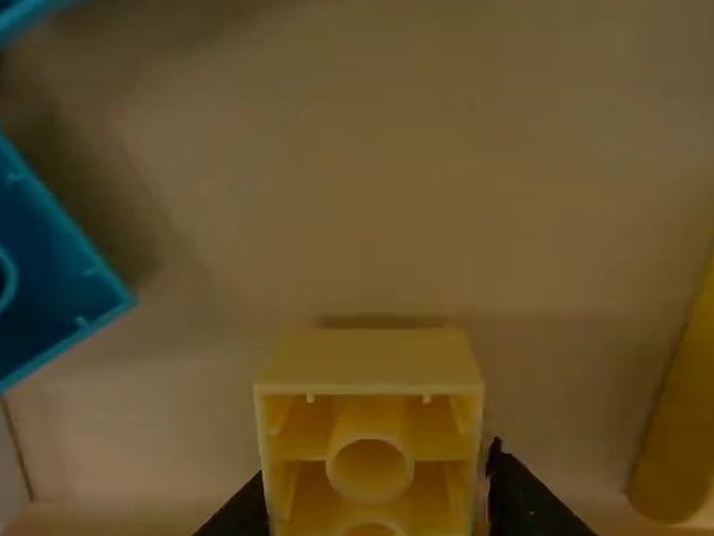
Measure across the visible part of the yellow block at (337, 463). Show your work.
True size ≈ 3.2 cm
Opposite edges: (261, 463), (476, 463)
Size in the image = 476 − 261 = 215 px
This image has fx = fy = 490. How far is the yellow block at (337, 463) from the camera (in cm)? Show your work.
Depth = focal length × true size / size in the image = 490 × 3.2 / 215 = 7.3 cm
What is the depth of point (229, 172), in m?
0.080
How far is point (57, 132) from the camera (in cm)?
7.8
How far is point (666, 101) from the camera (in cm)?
7.6
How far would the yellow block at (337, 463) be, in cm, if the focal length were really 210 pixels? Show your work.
Depth = focal length × true size / size in the image = 210 × 3.2 / 215 = 3.1 cm
